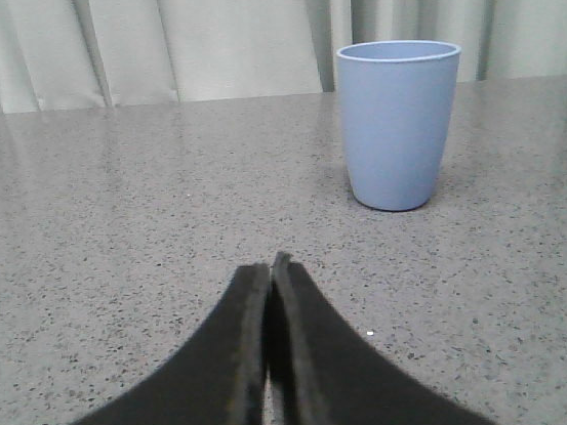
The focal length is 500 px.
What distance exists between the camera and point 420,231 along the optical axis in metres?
0.324

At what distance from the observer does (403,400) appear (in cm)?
6.6

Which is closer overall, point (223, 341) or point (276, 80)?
point (223, 341)

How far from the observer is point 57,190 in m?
0.415

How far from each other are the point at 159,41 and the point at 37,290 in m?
0.439

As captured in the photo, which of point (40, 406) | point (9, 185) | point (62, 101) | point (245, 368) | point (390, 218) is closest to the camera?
point (245, 368)

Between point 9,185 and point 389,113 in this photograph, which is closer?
point 389,113

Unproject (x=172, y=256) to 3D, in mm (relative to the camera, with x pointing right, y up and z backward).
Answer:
(-68, -27, -311)

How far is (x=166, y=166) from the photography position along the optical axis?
17.91 inches

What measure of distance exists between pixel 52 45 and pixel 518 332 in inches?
24.10

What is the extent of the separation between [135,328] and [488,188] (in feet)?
0.880

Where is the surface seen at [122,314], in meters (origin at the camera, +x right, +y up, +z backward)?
(-0.083, -0.052, -0.261)

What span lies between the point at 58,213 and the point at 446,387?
0.295 meters

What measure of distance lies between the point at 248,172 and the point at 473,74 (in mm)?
430

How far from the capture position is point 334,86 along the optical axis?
69.3cm

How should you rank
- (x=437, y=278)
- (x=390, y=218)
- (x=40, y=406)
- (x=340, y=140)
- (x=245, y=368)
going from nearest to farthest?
1. (x=245, y=368)
2. (x=40, y=406)
3. (x=437, y=278)
4. (x=390, y=218)
5. (x=340, y=140)

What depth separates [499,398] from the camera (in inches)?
8.03

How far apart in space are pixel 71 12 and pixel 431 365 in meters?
0.592

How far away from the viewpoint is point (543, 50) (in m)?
0.695

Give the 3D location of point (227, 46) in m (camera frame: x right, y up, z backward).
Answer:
(-0.074, 0.218, -0.647)

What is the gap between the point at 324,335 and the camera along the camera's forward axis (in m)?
0.083

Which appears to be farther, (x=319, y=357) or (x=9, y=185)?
(x=9, y=185)

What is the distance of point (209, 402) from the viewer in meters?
0.064
